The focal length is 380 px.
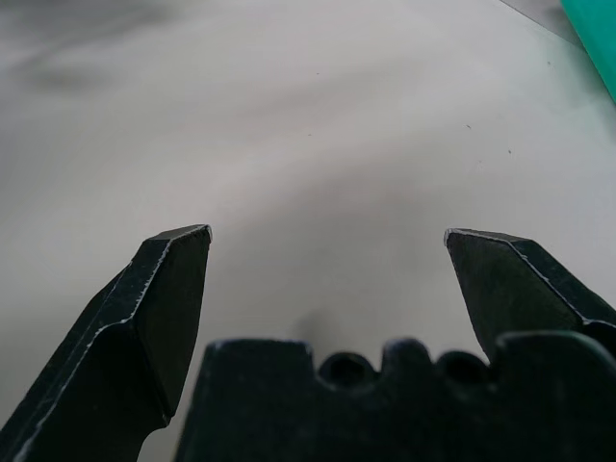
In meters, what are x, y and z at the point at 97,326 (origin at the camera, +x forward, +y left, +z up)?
(0.057, 0.031, -0.014)

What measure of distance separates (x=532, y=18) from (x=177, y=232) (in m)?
0.314

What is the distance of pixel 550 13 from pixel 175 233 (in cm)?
32.8

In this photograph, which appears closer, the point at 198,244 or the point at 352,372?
the point at 352,372

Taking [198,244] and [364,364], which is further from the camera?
[198,244]

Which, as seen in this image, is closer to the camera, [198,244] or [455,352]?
[455,352]

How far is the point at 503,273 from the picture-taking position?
0.076 metres

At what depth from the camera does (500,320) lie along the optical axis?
0.252 ft

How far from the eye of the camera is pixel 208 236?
10.2cm

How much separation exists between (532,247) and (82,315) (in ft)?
0.270

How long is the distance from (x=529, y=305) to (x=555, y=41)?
0.276 m

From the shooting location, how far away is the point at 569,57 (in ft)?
0.824

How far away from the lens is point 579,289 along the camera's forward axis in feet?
0.210

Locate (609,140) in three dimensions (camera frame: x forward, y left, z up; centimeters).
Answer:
(21.2, -17.3, 5.1)

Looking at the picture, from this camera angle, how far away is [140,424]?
6.4cm

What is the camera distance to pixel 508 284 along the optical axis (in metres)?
0.074

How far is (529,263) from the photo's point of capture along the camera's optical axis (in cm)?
6.9

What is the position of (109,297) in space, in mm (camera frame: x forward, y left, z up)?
(62, 32, -11)

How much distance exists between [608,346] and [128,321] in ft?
0.241

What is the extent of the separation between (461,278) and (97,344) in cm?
8.2

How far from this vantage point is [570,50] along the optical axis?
10.03 inches
